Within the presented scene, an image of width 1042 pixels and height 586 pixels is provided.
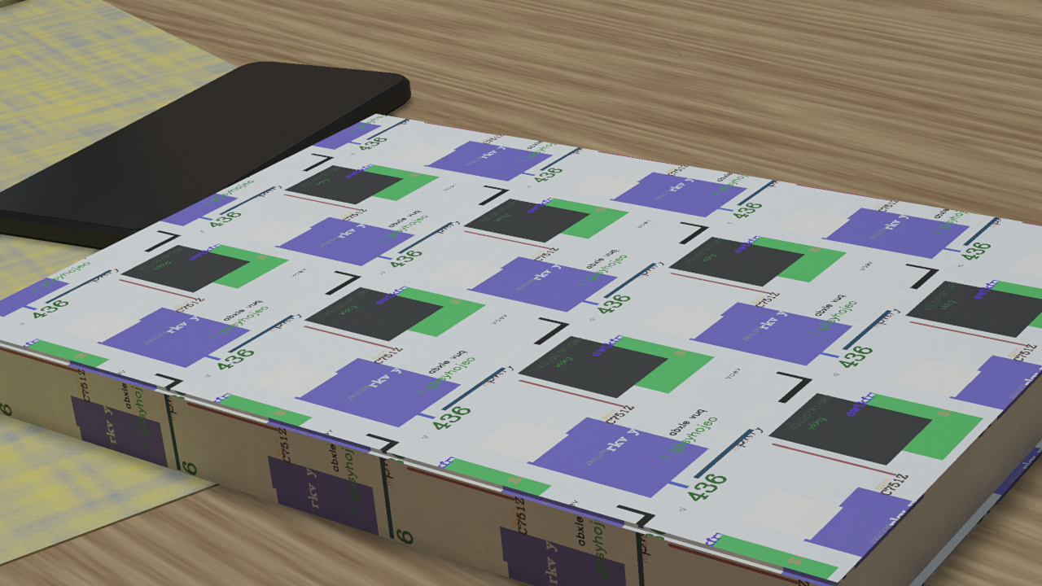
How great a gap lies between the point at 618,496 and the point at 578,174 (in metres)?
0.179

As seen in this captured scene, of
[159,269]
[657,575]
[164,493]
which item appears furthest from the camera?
[159,269]

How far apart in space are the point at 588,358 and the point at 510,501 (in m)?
0.060

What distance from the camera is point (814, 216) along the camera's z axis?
515mm

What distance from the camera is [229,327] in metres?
0.483

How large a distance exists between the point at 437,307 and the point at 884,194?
16.5 cm

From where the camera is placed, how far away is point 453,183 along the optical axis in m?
0.559

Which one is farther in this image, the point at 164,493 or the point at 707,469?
the point at 164,493

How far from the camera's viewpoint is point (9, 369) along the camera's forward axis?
0.489 metres

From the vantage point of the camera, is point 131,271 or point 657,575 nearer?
point 657,575

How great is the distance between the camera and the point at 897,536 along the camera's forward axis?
15.11 inches

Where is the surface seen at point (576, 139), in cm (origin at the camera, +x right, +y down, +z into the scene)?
(1.8, -5.0, 64.8)

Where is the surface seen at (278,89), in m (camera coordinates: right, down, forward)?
(-0.085, -0.071, 0.694)

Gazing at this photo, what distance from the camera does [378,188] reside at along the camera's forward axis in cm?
56.1

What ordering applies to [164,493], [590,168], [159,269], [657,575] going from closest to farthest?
[657,575] → [164,493] → [159,269] → [590,168]

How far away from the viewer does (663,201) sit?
534mm

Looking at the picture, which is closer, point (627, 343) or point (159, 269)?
point (627, 343)

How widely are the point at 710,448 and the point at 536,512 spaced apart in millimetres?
39

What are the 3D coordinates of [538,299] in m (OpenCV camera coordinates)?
(0.004, 0.001, 0.483)

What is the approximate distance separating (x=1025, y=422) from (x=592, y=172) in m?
0.167

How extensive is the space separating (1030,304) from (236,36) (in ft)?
1.373

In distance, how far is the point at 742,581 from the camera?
0.372 meters

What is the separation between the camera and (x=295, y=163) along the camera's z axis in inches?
23.02
